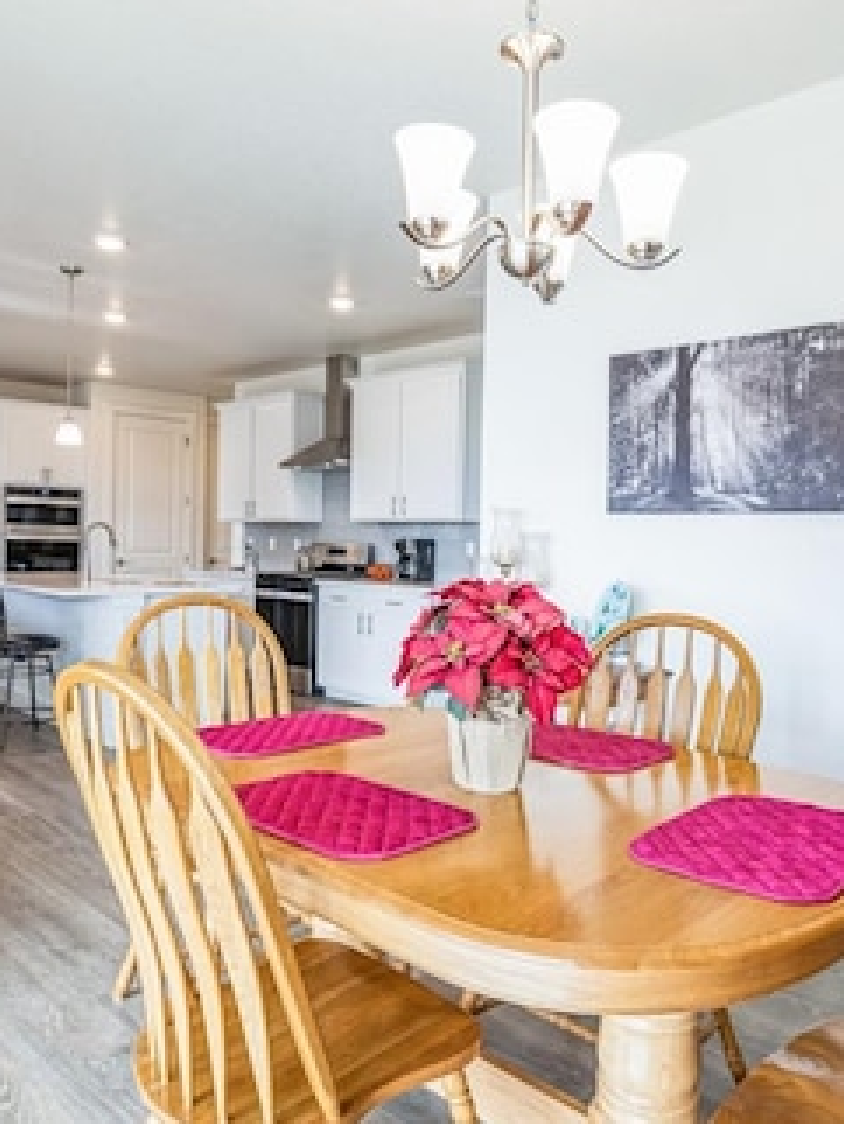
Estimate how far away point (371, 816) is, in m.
1.367
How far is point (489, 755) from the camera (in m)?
1.517
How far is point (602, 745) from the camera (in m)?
1.817
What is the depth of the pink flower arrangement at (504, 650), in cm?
144.5
